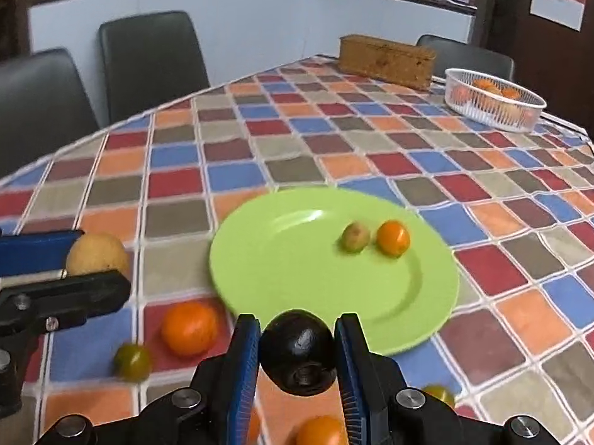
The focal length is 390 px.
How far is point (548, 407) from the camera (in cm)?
22.9
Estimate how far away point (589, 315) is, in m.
0.309
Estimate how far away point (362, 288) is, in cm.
32.4
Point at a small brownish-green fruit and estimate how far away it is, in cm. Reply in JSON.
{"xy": [356, 236], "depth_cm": 35.2}
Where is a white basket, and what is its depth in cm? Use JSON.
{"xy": [494, 100], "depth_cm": 74.0}
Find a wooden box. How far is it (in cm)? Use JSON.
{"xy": [386, 60], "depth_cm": 92.0}
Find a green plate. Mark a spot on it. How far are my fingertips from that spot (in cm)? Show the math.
Where the fingertips would meet: pixel (300, 328), depth ≈ 12.9 cm
Green plate: pixel (291, 271), depth ≈ 33.6 cm
Forward = object depth - fingertip depth = 33.6 - 12.9 = 20.7 cm
Right of the fingertips ≈ -0.6 cm
Down from the fingertips ≈ 0.7 cm
Total distance = √(forward² + right² + down²) = √(20.7² + (-0.6)² + 0.7²) = 20.7 cm
